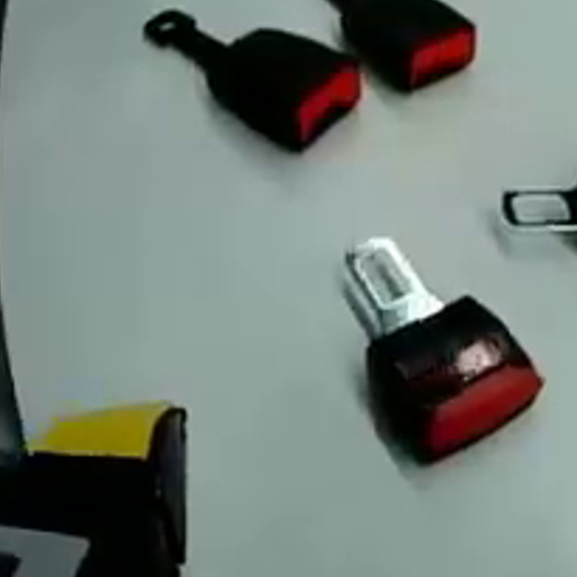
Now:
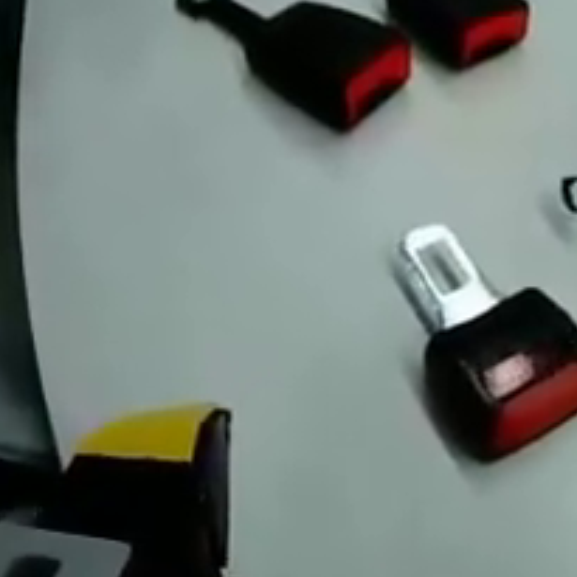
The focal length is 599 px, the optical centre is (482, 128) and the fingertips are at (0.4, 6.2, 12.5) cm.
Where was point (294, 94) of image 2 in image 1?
[250, 116]
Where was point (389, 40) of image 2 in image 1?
[340, 65]
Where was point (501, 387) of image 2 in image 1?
[437, 391]
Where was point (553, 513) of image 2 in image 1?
[494, 513]
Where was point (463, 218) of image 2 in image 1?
[407, 231]
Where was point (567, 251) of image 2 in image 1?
[507, 262]
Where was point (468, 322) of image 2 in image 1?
[405, 328]
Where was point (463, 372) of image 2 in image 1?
[400, 377]
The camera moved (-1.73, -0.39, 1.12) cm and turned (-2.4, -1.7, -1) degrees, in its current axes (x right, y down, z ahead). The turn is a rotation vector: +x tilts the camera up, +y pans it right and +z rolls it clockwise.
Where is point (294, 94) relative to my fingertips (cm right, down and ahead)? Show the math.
Same point in image 1: (250, 116)
Lens distortion: too large to triangulate
Depth by eye ≈ 27.5 cm
Right of the camera ≈ -9.0 cm
Down from the camera ≈ -1.7 cm
From the fingertips = (right, down, depth) - fingertips = (-9.0, -1.7, 27.5) - (0.4, 6.2, 12.5) = (-9.4, -7.9, 15.0) cm
Between the fingers? no
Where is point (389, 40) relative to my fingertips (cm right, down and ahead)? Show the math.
Same point in image 1: (340, 65)
Lens distortion: too large to triangulate
Depth by eye ≈ 27.6 cm
Right of the camera = (x - centre x) * depth / focal length = (389 - 482) * 27.6 / 599 = -4.3 cm
Down from the camera = (y - centre y) * depth / focal length = (40 - 128) * 27.6 / 599 = -4.1 cm
From the fingertips = (right, down, depth) - fingertips = (-4.3, -4.1, 27.6) - (0.4, 6.2, 12.5) = (-4.7, -10.3, 15.1) cm
Between the fingers? no
